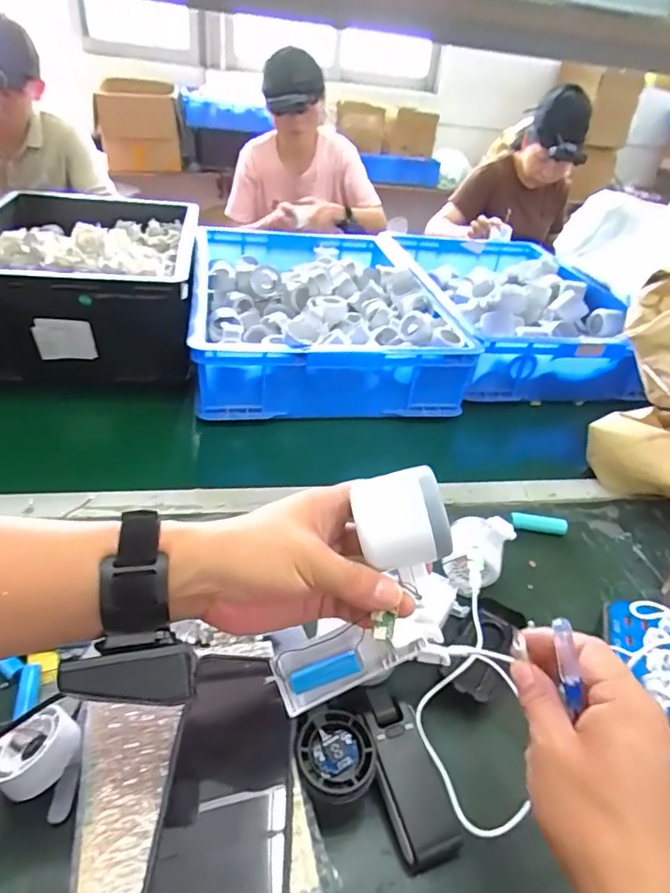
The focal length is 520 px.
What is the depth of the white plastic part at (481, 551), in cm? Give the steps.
Edge pixels: (470, 516), (470, 597)
Physical size ≈ 8.5 cm
Size in the image = 597 - 516 = 81 px
Depth = focal length * physical size / size in the image = 520 * 8.5 / 81 = 54.6 cm
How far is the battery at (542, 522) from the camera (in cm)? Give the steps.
Edge pixels: (510, 520), (568, 527)
Physical size ≈ 7.1 cm
Size in the image = sqrt((568 - 510)^2 + (527 - 520)^2) = 58 px
Depth = focal length * physical size / size in the image = 520 * 7.1 / 58 = 63.7 cm
